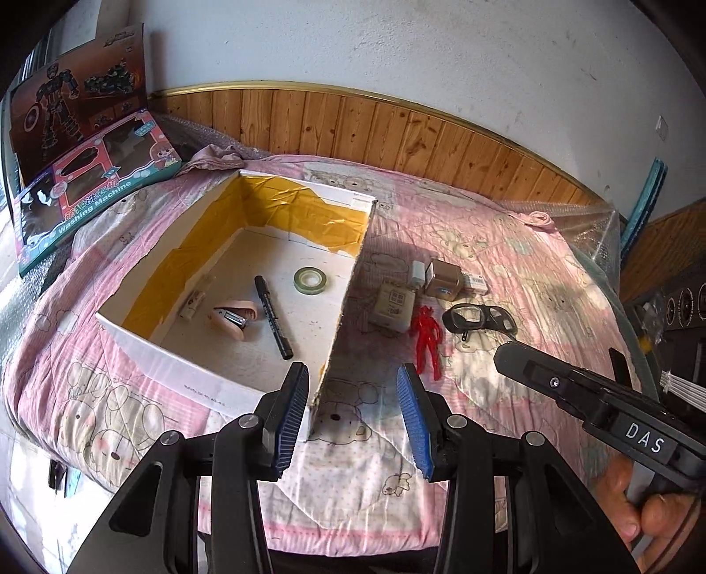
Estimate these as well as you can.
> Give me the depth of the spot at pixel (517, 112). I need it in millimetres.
I'd estimate 528 millimetres.
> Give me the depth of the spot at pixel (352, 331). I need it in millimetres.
I'd estimate 363 millimetres.
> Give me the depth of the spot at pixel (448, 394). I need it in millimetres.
I'd estimate 321 millimetres.
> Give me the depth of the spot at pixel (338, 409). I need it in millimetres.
I'd estimate 290 millimetres.
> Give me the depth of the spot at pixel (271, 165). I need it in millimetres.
I'd estimate 656 millimetres.
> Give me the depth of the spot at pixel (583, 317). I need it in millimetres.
I'd estimate 500 millimetres.
